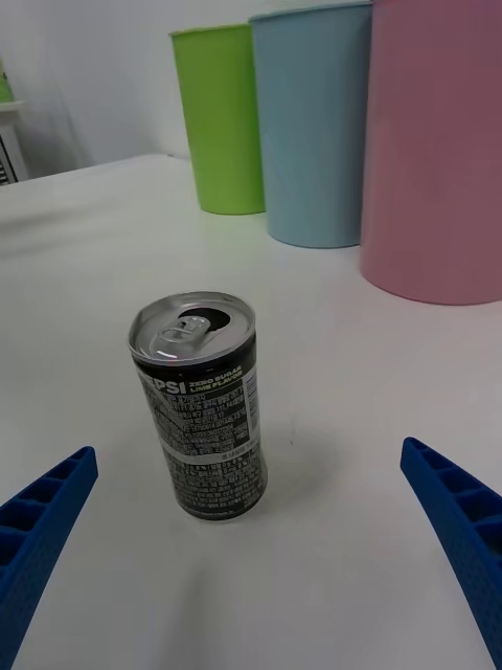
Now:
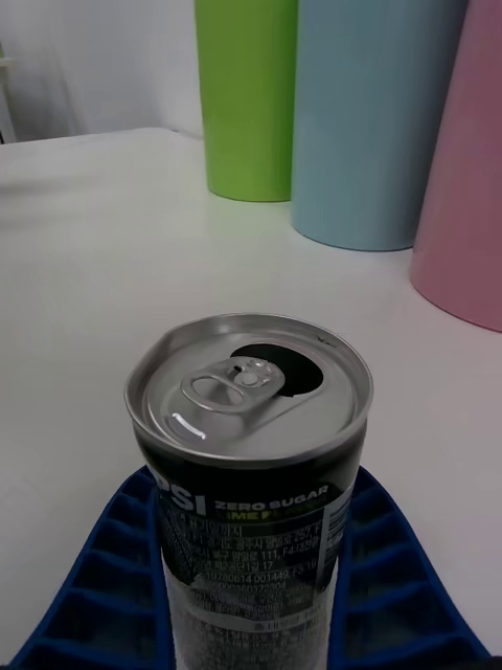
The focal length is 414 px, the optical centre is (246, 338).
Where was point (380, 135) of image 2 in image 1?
[324, 154]
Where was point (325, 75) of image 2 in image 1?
[277, 110]
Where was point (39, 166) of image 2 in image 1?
[53, 199]
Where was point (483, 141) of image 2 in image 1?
[389, 156]
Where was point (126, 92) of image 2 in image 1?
[125, 125]
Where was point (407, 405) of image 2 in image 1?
[341, 359]
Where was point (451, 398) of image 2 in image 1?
[375, 352]
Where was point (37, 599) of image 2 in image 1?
hidden
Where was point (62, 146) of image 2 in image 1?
[71, 179]
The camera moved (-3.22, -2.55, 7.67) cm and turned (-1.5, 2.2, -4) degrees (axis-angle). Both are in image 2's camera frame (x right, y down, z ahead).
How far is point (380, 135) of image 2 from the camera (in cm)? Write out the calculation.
In image 1: (324, 154)
Lens distortion: small
Corrected for the turn = (324, 154) rotated by (1.5, -2.2, 4) degrees = (322, 148)
Disparity in x = 322 - 380 = -58 px
Pixels from centre = 322 - 246 = 76 px
Depth = (focal length * move right - pixels from centre * move ahead) / disparity = (414 * (-3.22) - 76 * 7.67) / (-58) = (-1333.08 - 582.92) / (-58) = -1916 / (-58) = 33.0 cm
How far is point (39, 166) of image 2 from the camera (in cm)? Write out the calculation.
In image 1: (53, 199)
Lens distortion: small
Corrected for the turn = (53, 199) rotated by (1.5, -2.2, 4) degrees = (42, 170)
Disparity in y = 170 - 166 = 4 px, too small to triangulate
Depth by eye ~ 64.9 cm
